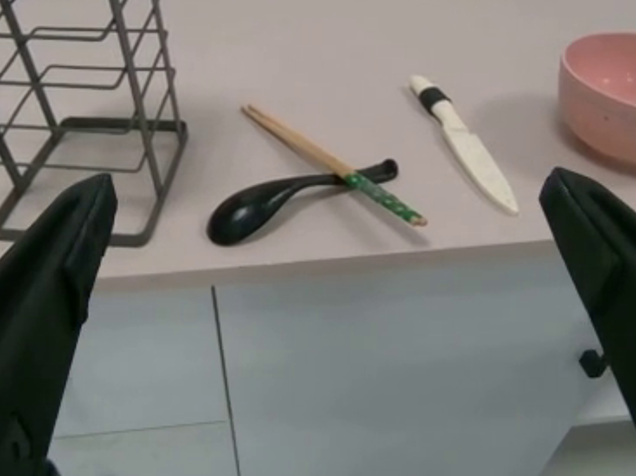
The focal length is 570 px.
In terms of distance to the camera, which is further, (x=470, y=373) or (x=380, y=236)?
(x=470, y=373)

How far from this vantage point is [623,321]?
0.340 feet

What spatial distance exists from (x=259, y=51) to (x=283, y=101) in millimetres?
117

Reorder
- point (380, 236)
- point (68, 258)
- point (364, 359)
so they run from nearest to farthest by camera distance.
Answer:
point (68, 258) → point (380, 236) → point (364, 359)

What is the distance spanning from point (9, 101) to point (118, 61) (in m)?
0.12

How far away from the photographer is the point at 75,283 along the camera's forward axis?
10.1 cm

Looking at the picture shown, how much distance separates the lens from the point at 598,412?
0.72m

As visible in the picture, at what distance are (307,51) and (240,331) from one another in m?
0.34

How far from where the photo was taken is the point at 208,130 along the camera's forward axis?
510 millimetres

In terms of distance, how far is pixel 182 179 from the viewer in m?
0.46

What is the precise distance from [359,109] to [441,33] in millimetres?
212

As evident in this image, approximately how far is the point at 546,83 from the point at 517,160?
153 mm

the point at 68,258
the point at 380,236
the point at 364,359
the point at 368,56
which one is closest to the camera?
the point at 68,258

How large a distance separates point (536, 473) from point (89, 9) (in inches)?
33.53

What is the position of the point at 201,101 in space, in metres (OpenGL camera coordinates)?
(-0.115, 0.135, -0.550)

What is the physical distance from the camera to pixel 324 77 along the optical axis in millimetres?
593

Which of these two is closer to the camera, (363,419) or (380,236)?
(380,236)

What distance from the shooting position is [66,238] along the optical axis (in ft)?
0.34

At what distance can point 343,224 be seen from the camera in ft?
1.39

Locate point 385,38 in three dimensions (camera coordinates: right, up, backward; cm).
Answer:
(7.9, 23.6, -66.6)

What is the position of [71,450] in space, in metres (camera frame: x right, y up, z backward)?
(-0.246, -0.212, -0.556)

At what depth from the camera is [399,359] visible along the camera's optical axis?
0.52m
